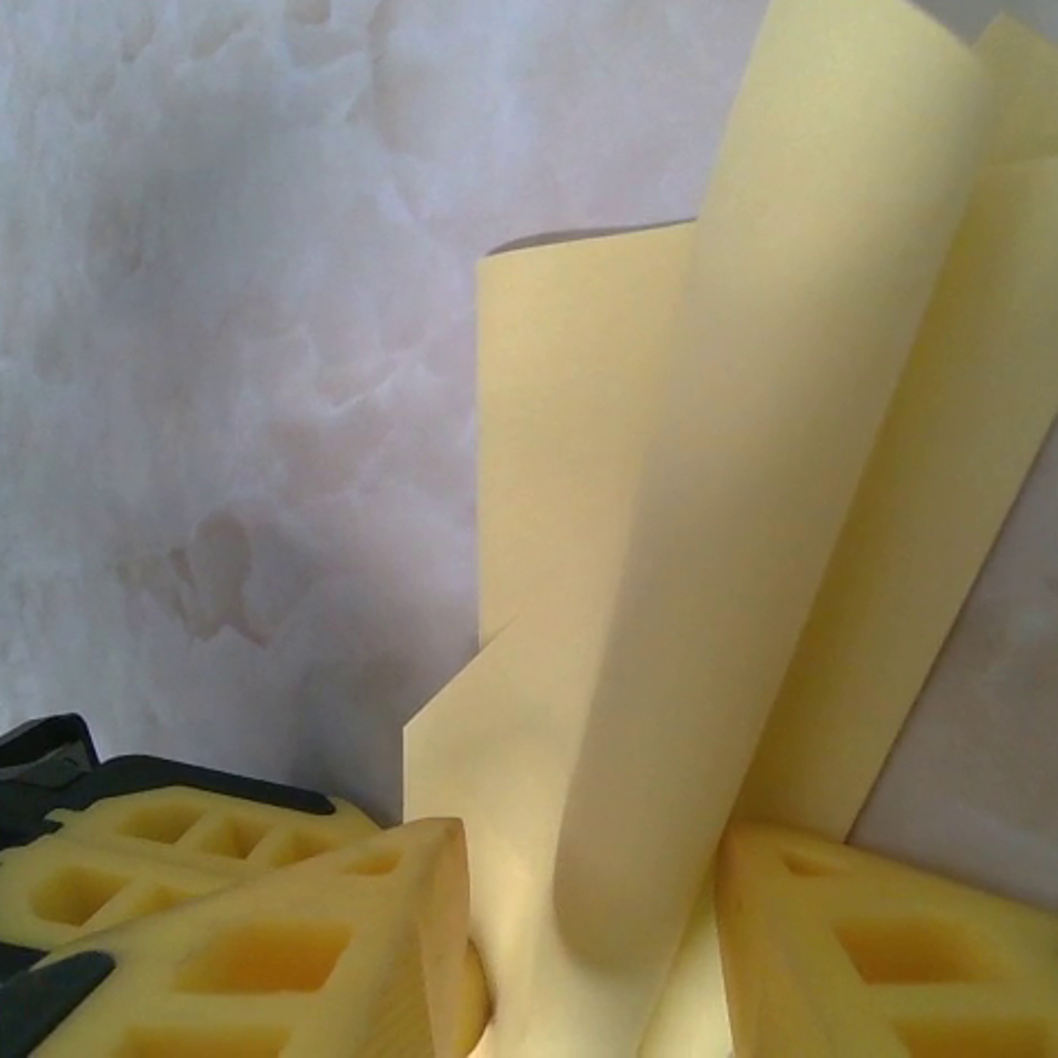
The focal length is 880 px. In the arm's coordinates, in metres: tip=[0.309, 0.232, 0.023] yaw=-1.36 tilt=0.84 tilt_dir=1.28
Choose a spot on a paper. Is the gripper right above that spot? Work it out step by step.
Paper: pixel (493, 747)
Where the gripper would land: (631, 847)
Error right in the picture ≈ -0.031 m
Error up in the picture ≈ 0.003 m
Picture right, in the arm's axes = (cos(yaw), sin(yaw)) = (cos(-1.36), sin(-1.36)) = (0.209, -0.978)
Picture up, in the arm's axes = (-sin(yaw), cos(yaw)) = (0.978, 0.209)
Move = error right · picture right + error up · picture up = -0.031 · (0.209, -0.978) + 0.003 · (0.978, 0.209) = (-0.004, 0.031) m
Target = tip + move = (0.309, 0.232) + (-0.004, 0.031) = (0.305, 0.263) m
Length of the move = √((-0.004)² + 0.031²) = 0.031 m
Lined up (within 0.02 m)? 0.031 ≥ 0.02, so no
